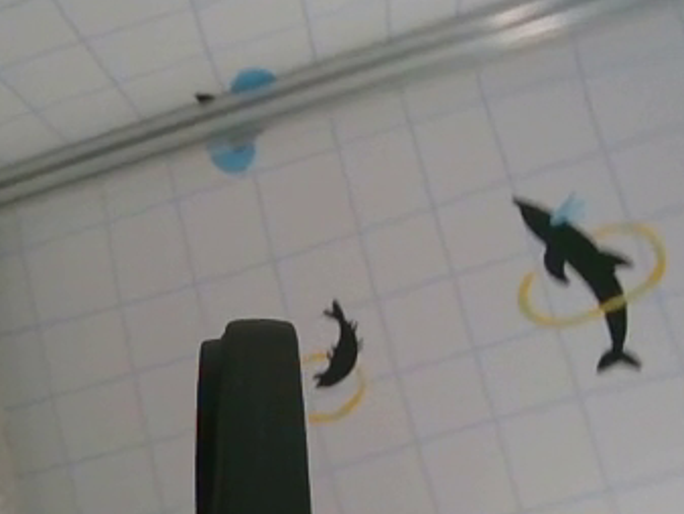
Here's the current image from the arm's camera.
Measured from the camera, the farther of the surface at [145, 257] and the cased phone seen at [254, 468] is the surface at [145, 257].
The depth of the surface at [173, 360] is 77.4 cm.
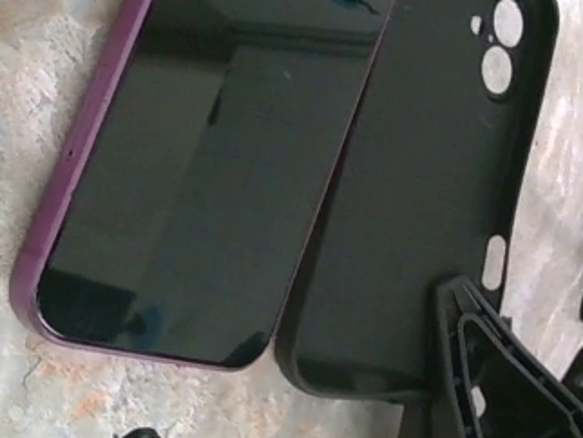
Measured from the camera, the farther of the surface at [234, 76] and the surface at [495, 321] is the surface at [495, 321].
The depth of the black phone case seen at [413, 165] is 22.4 cm.
